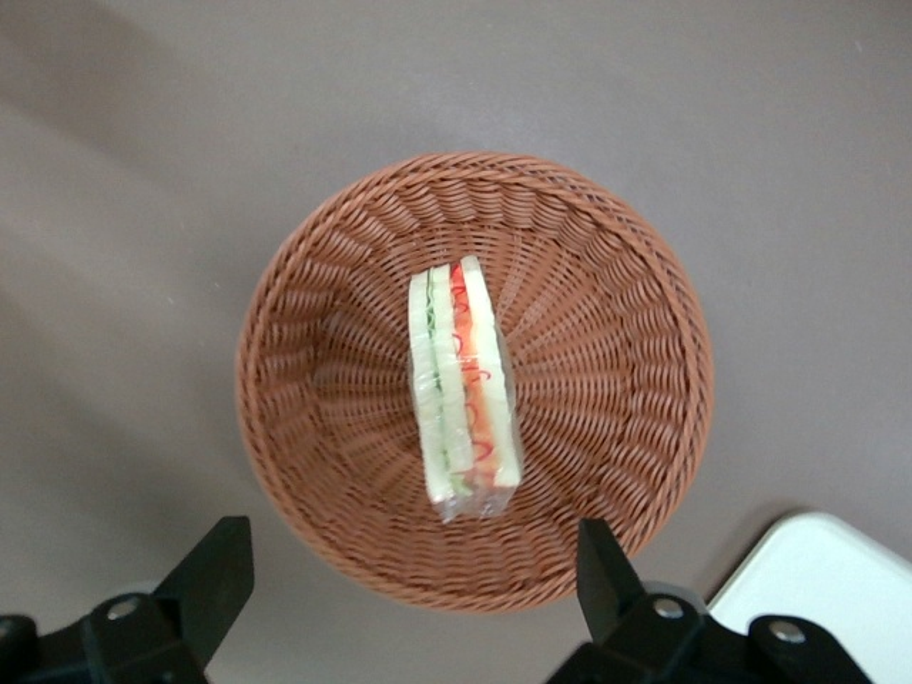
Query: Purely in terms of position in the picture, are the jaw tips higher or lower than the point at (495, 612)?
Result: higher
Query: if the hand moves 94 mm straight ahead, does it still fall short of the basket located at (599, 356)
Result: yes
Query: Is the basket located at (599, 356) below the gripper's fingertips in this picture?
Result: no
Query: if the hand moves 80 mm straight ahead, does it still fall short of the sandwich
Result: yes
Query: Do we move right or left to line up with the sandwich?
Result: right
